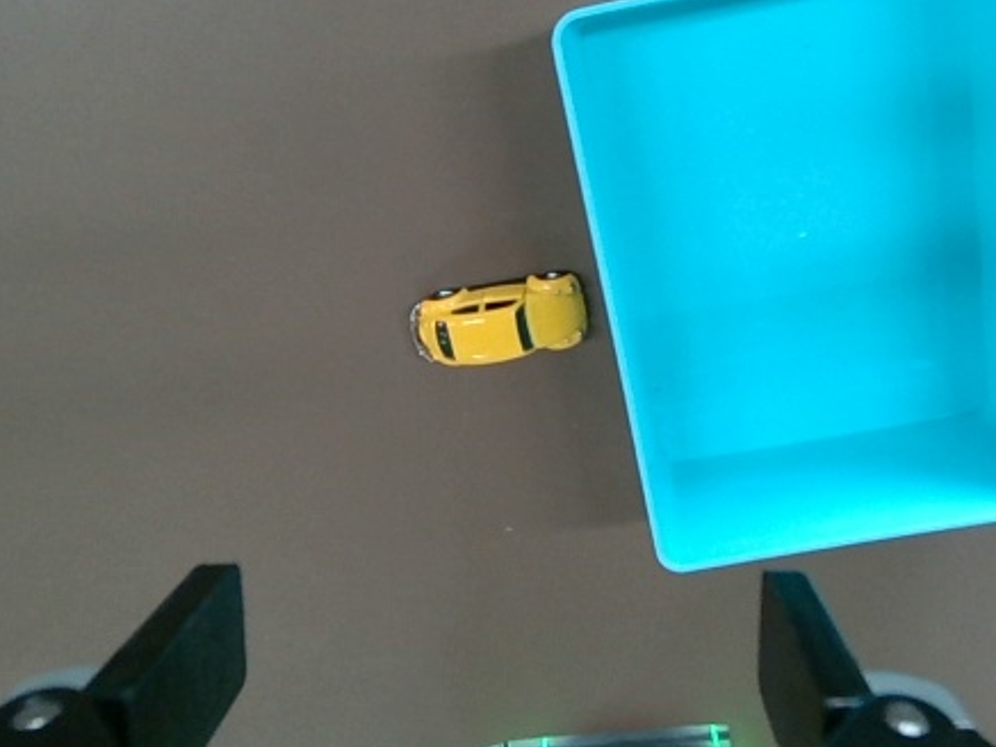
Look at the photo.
[request] If the cyan plastic bin at x=828, y=146 were nudged away from the picture's centre line, which way would it travel, right or left? Answer in JSON.
[reply] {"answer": "right"}
[request] If every pixel's y were replaced by height minus y, which side would the cyan plastic bin at x=828, y=146 land on, right or left? Answer in JSON.
[reply] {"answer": "right"}
